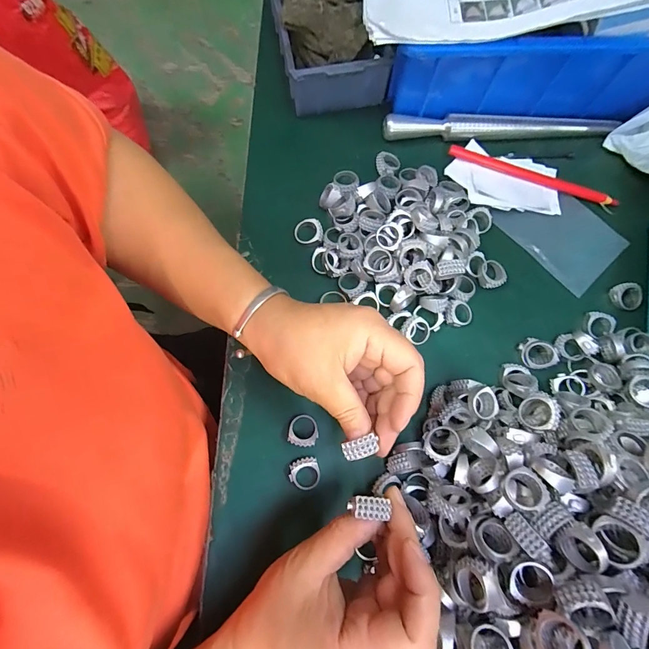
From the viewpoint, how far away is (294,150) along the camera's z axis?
0.36 meters

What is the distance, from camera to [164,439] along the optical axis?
20.5cm

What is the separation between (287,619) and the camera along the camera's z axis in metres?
0.18

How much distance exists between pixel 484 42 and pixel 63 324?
0.34 m

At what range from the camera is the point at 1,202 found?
13.7 cm

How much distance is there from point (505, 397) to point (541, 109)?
10.87 inches

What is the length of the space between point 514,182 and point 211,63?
4.992 ft

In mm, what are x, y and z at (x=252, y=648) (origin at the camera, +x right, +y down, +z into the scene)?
(-37, 170, 187)

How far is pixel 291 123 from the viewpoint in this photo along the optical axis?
36.3 cm

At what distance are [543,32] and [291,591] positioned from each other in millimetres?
415

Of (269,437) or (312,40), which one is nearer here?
(269,437)

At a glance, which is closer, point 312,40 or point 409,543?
point 409,543

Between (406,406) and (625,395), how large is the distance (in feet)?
0.62

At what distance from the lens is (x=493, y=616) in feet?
0.66

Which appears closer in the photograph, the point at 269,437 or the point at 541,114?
the point at 269,437

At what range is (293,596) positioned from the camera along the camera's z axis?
7.30 inches

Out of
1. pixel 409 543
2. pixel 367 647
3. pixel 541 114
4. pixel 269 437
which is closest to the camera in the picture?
pixel 367 647

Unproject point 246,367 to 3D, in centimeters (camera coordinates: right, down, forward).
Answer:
(-6.4, 3.5, 29.4)

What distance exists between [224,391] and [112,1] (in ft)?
6.84

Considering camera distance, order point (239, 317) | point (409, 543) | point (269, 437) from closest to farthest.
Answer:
point (409, 543) < point (239, 317) < point (269, 437)

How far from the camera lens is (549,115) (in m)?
0.35

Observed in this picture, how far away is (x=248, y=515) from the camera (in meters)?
0.27

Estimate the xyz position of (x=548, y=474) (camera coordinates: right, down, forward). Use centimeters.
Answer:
(13.4, 9.0, 21.4)
